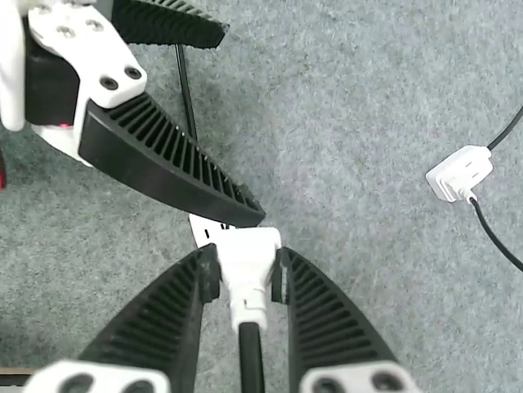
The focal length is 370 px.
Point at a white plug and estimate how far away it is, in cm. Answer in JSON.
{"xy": [453, 179], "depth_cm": 31.6}
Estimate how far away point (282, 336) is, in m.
0.304
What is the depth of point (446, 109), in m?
0.346
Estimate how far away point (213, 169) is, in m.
0.133
